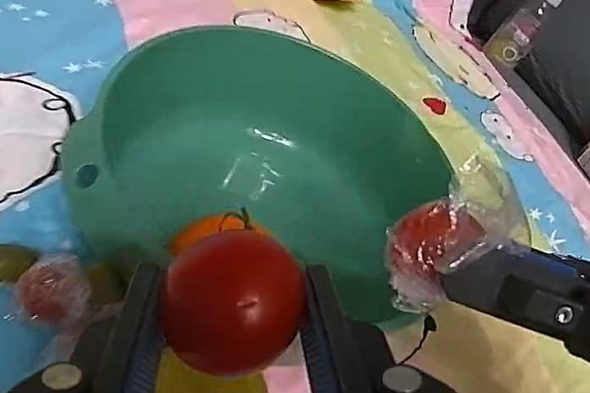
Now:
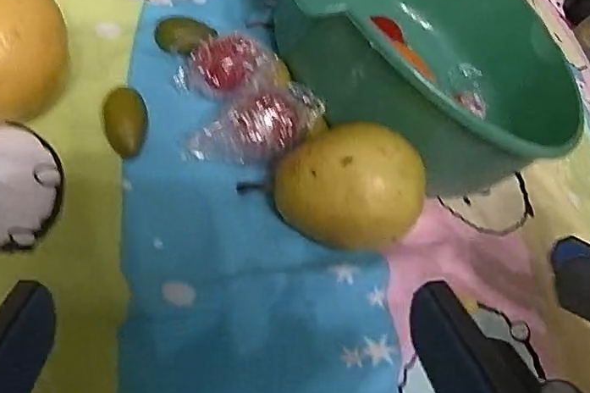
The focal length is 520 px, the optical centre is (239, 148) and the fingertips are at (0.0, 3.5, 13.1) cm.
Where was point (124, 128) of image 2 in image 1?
out of view
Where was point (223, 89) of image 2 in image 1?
[49, 321]
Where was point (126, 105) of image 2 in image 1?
out of view
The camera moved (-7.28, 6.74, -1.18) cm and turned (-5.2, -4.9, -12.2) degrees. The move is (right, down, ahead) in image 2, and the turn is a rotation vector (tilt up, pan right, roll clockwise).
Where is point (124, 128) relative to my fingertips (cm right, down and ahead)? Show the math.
In image 1: out of view, so can't triangulate
Estimated depth ~ 20.5 cm
Right of the camera = (x - centre x) * depth / focal length = (124 - 239) * 20.5 / 520 = -4.5 cm
Down from the camera = (y - centre y) * depth / focal length = (128 - 148) * 20.5 / 520 = -0.8 cm
From the fingertips = (right, down, depth) - fingertips = (-4.5, -0.8, 20.5) - (0.0, 3.5, 13.1) = (-4.5, -4.3, 7.4) cm
Would the fingertips close on that exact spot? no
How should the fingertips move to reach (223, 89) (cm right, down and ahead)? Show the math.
In image 1: (49, 321)
Lens distortion: too large to triangulate
Estimated depth ~ 23.8 cm
Right of the camera = (x - centre x) * depth / focal length = (223 - 239) * 23.8 / 520 = -0.7 cm
Down from the camera = (y - centre y) * depth / focal length = (89 - 148) * 23.8 / 520 = -2.7 cm
From the fingertips = (right, down, depth) - fingertips = (-0.7, -2.7, 23.8) - (0.0, 3.5, 13.1) = (-0.7, -6.2, 10.7) cm
Would the fingertips close on that exact spot? no
